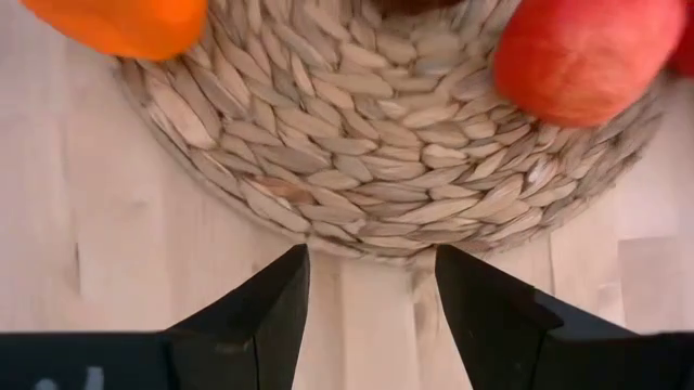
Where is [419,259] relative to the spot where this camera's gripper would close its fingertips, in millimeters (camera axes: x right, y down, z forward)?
(31, 17, 91)

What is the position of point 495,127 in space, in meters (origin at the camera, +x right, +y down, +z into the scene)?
(0.089, -0.041, 0.208)

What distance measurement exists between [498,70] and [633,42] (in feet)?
0.185

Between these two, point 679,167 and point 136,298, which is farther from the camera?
point 679,167

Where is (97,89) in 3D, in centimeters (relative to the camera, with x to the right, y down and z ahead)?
(-13.7, -5.9, 19.2)

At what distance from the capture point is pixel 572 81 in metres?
0.152

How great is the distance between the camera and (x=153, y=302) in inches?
7.52

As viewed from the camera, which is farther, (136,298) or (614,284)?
(614,284)

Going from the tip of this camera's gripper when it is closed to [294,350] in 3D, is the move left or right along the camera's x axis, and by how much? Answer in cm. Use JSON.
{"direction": "left", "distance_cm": 2.3}

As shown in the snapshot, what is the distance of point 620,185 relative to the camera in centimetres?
22.8

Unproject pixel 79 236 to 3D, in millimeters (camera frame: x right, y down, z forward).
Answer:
(-143, 22, 188)

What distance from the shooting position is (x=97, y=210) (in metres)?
0.190

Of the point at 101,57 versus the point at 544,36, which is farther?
the point at 101,57

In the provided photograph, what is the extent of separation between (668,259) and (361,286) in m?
0.208

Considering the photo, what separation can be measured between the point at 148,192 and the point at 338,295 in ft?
0.397

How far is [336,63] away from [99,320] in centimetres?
19.1

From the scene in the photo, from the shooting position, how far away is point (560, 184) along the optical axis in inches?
8.20

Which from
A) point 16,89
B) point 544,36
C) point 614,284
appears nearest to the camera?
point 544,36

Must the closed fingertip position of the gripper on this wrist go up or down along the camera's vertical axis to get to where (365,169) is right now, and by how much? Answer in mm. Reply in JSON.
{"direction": "up", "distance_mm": 33}

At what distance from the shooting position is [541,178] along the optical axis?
208 mm

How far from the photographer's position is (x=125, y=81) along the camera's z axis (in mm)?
186

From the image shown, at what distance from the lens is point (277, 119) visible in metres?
0.194

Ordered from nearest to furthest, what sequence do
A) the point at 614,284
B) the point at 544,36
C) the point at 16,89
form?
the point at 544,36 → the point at 16,89 → the point at 614,284

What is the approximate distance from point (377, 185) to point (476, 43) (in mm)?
104

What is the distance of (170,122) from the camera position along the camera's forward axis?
0.608 ft

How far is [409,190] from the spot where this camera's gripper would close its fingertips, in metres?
0.095

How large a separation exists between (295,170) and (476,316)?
5.20 inches
